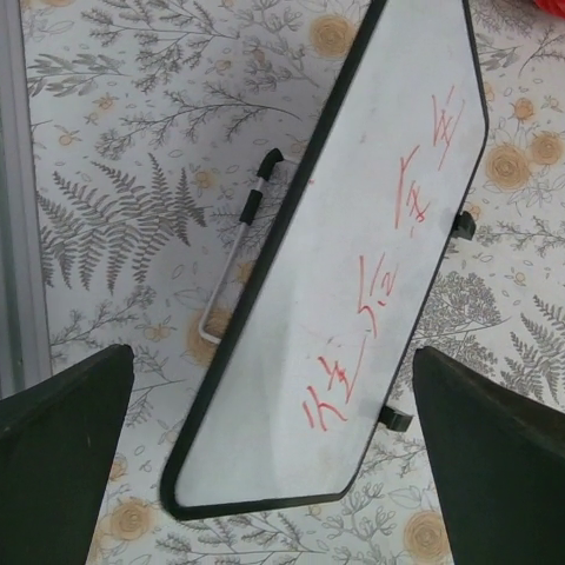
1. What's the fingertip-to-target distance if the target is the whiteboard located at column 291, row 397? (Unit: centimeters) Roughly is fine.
10 centimeters
